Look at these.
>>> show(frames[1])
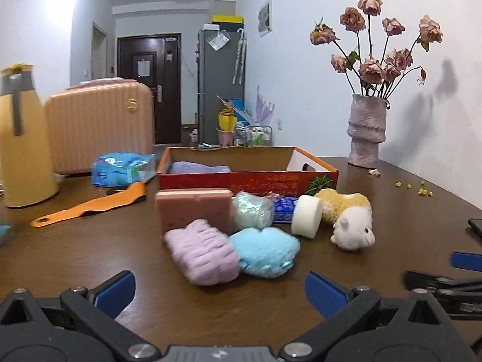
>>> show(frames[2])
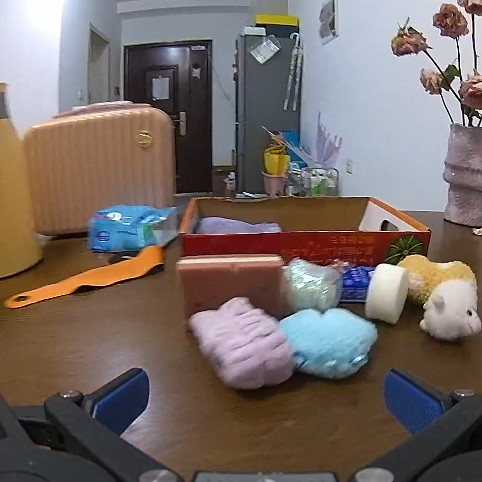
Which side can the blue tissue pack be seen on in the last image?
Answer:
Left.
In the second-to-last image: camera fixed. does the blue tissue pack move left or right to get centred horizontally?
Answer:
Right.
